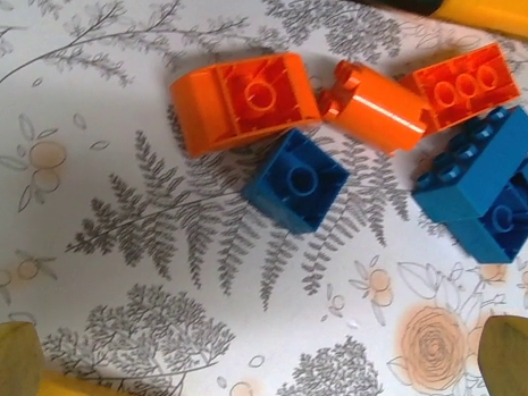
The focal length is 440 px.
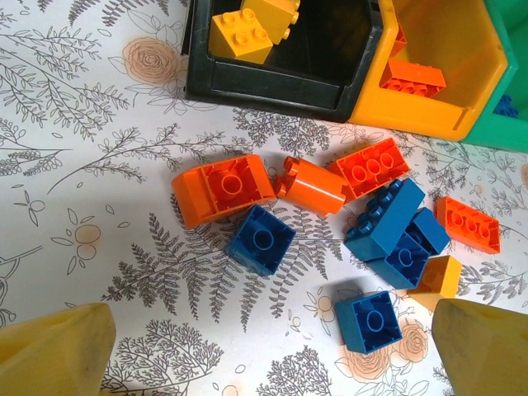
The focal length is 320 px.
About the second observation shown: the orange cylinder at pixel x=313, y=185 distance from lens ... 0.210 meters.
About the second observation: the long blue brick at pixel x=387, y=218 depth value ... 0.222 meters.
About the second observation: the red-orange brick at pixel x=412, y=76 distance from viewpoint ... 0.274 meters.
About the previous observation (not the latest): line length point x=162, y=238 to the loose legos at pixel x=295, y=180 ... 0.060 meters.
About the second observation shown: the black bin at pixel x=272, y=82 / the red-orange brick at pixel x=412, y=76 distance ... 0.140 meters.
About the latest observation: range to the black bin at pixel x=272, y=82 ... 0.210 meters.
